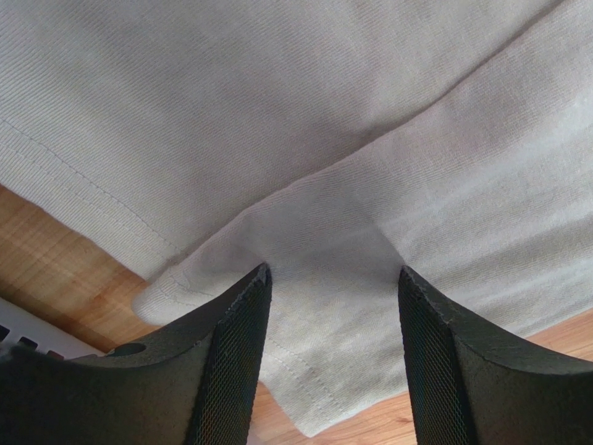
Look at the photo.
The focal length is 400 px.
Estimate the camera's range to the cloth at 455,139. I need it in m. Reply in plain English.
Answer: Roughly 0.11 m.
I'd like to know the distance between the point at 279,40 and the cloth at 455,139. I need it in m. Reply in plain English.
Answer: I'd say 0.06 m.
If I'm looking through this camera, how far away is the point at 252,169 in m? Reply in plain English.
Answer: That's 0.13 m.
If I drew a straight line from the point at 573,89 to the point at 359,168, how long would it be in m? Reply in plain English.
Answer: They're about 0.06 m apart.
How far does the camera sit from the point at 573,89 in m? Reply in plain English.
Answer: It's 0.10 m away.
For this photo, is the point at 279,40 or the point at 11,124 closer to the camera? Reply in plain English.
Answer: The nearer one is the point at 279,40.
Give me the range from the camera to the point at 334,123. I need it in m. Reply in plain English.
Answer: Around 0.12 m.
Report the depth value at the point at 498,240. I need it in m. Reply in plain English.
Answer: Maybe 0.14 m.
